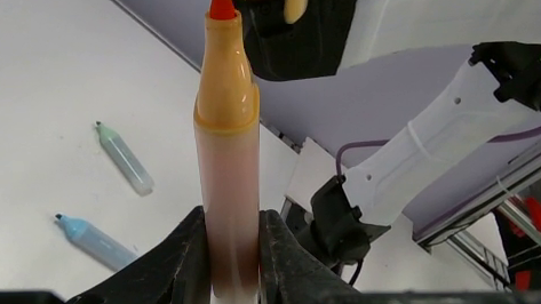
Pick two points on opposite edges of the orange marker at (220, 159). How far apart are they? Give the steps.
Real span ≈ 1.4 cm
Opposite edges: (199, 159), (257, 159)
Apparent span = 257 - 199 = 58 px
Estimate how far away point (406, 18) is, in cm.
27.3
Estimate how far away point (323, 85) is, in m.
0.769
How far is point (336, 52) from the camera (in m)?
0.265
